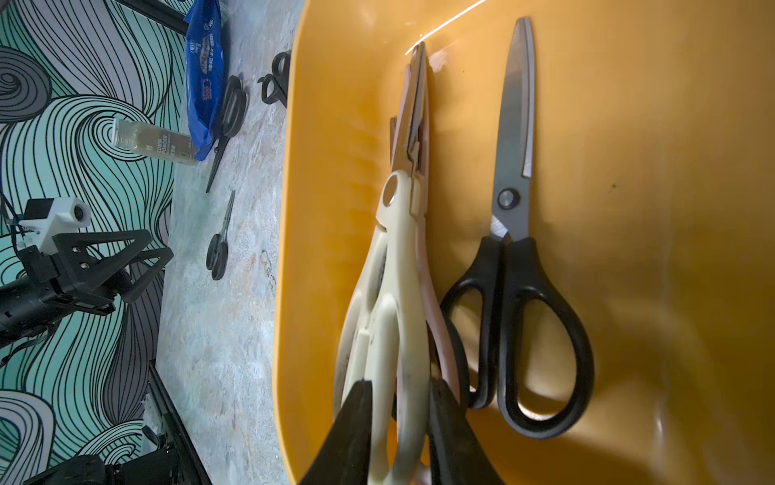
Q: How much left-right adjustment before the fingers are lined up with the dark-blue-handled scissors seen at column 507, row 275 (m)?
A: 0.046 to the right
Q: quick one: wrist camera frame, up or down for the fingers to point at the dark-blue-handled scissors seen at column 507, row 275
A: up
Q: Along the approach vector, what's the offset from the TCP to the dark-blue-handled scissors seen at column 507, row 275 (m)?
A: 0.032
